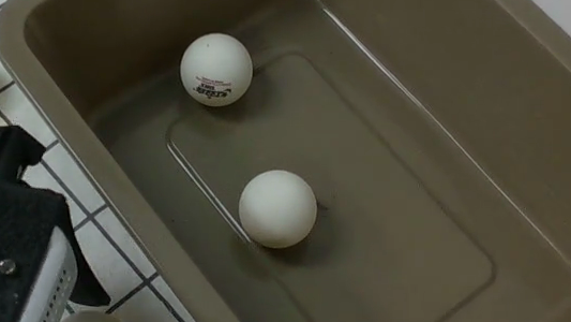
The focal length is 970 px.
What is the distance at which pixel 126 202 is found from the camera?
0.423 metres

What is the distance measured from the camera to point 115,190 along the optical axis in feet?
1.395

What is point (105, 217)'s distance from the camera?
0.518m

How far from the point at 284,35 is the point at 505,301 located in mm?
200

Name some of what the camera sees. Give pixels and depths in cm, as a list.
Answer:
- logo ball (214, 69): 52.9 cm
- box (13, 28): 46.3 cm

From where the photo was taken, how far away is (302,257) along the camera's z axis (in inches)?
20.43

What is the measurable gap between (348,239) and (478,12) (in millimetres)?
136

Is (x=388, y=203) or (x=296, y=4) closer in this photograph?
(x=388, y=203)

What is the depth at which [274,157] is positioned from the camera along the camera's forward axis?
0.547m

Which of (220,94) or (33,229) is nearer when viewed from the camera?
(33,229)

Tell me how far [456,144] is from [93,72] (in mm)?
209

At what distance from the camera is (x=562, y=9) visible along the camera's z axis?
0.494m

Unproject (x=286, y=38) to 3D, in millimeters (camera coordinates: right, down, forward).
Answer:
(0, -74, 587)

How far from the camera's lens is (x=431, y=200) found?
1.792ft

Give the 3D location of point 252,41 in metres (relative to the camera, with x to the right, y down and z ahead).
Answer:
(-0.020, -0.072, 0.583)

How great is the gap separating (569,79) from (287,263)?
6.59 inches

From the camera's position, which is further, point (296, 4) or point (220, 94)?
point (296, 4)

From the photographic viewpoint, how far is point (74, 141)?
43.5 cm
